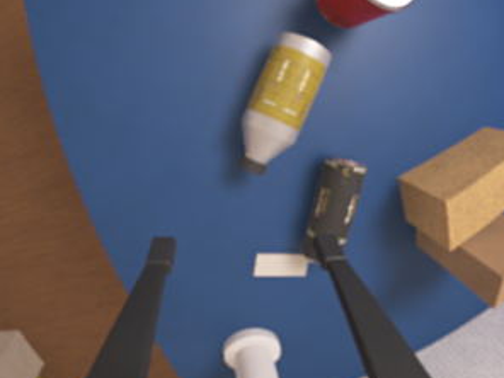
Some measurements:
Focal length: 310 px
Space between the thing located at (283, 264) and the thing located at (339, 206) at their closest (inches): 0.4
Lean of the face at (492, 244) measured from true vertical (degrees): 0
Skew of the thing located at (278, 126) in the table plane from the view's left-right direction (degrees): 66
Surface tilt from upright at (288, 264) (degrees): 89
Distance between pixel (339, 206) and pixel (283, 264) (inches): 4.8
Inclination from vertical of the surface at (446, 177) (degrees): 0
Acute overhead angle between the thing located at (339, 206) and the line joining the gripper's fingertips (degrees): 81
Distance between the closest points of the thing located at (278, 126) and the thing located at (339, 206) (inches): 1.8
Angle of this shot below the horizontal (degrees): 71
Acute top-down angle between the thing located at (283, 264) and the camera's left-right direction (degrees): 5
